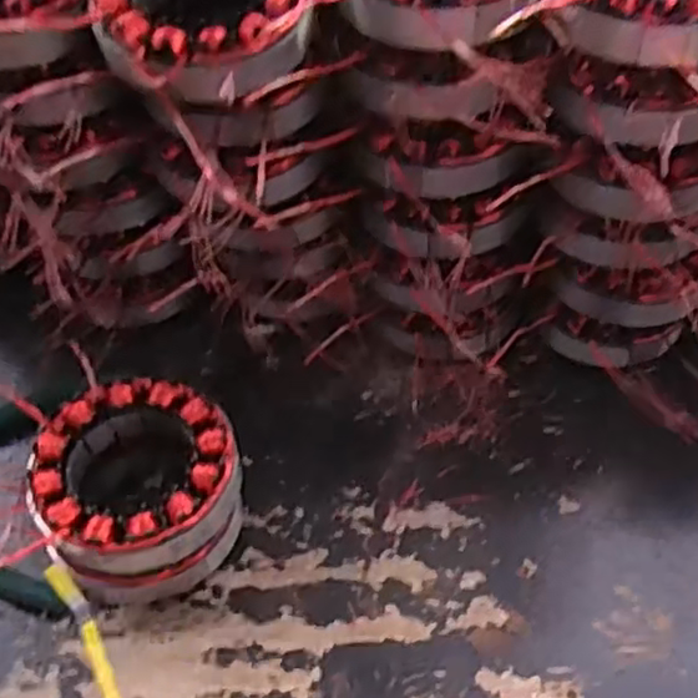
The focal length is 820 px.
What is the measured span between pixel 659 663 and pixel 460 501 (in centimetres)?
11.8

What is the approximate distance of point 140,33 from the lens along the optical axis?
0.339m

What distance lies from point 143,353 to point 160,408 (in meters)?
0.106

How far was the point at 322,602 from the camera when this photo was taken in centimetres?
36.9

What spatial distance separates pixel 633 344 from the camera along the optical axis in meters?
0.422

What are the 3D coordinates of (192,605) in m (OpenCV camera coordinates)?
(-0.072, 0.118, 0.371)

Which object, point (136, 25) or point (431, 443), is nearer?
point (136, 25)

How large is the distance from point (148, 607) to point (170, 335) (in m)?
0.169

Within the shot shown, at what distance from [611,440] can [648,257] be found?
0.097 m

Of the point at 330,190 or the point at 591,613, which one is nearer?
the point at 591,613

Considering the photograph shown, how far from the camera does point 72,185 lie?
1.318 feet

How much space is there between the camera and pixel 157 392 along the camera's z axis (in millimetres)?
378

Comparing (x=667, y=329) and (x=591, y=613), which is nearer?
(x=591, y=613)

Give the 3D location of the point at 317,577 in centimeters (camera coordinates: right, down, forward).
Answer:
(-1.5, 10.8, 37.7)

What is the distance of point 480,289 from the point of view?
40.6 cm

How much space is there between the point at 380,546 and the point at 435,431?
71mm

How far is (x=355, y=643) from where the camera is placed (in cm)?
35.5

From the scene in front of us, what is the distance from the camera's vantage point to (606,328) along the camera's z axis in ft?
1.393

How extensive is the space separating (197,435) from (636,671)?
0.714 ft

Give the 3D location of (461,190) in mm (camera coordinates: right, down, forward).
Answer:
(53, -73, 391)

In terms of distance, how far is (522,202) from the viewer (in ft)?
1.321
